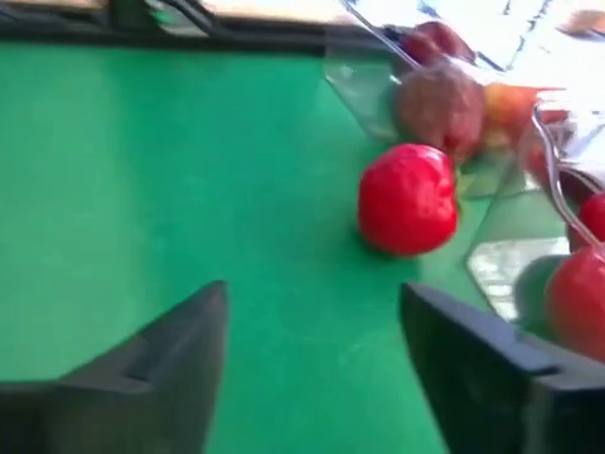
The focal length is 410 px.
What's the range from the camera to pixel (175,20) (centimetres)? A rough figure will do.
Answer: 45 cm.
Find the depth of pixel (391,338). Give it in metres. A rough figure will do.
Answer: 0.23 m.
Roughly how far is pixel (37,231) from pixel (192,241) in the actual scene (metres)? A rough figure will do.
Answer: 0.09 m.
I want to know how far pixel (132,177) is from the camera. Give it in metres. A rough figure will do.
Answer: 0.29 m.
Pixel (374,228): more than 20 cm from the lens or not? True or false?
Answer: True.
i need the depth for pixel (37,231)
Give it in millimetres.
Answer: 237 mm.
